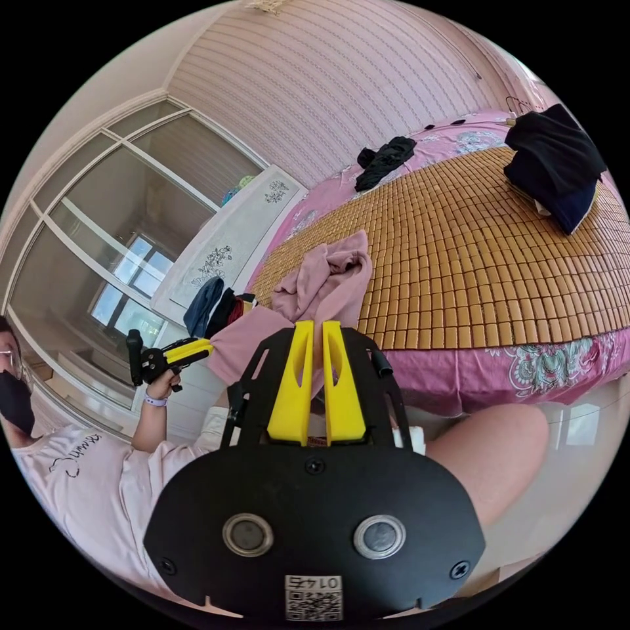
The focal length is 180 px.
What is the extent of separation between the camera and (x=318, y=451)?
0.048 meters

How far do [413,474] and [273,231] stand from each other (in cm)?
177.2

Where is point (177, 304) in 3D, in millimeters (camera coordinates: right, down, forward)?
(-909, -114, 1016)

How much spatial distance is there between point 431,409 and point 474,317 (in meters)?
0.194

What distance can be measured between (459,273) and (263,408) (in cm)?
42.3

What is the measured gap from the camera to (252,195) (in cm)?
144.4

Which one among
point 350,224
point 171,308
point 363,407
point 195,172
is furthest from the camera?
point 195,172

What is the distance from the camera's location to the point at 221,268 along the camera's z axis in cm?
121.6

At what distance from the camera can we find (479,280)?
0.268m

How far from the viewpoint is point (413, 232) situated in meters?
0.463

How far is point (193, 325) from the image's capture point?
775mm

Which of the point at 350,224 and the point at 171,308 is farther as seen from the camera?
the point at 171,308

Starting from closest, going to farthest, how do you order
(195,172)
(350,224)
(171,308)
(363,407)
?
(363,407)
(350,224)
(171,308)
(195,172)

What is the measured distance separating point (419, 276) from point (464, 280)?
108 millimetres

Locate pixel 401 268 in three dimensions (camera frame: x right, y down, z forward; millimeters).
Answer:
(220, -135, 427)

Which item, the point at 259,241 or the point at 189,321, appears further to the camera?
the point at 259,241

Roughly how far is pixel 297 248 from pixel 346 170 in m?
1.062

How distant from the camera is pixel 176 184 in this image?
3.404 feet

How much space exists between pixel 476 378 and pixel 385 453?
1.012 feet

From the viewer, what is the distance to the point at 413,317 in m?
0.343

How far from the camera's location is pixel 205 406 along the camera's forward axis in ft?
3.806

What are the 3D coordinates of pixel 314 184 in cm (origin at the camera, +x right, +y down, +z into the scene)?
(-0.9, -156.4, 176.9)

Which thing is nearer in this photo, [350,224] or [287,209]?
[350,224]
